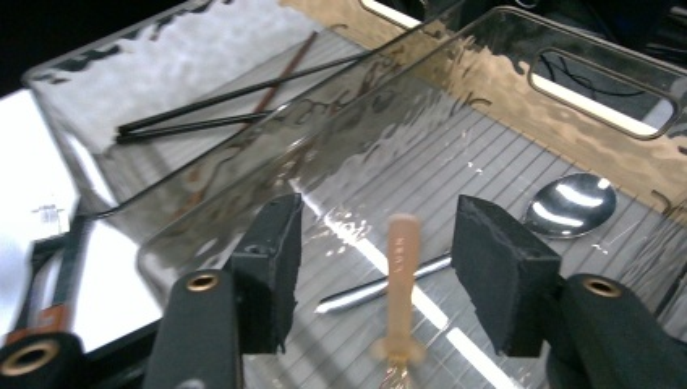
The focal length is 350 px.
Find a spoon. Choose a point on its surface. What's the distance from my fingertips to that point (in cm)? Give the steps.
Where the fingertips would meet: pixel (371, 215), depth ≈ 11.2 cm
Spoon: pixel (571, 206), depth ≈ 20.8 cm
Ahead = object depth - fingertip depth = 20.8 - 11.2 = 9.6 cm
Right of the fingertips ≈ 12.7 cm
Down from the fingertips ≈ 0.1 cm
Straight-line distance = √(ahead² + right² + down²) = √(9.6² + 12.7² + 0.1²) = 15.9 cm
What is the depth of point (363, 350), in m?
0.186
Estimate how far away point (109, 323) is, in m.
0.209
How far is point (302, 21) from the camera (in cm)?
34.2
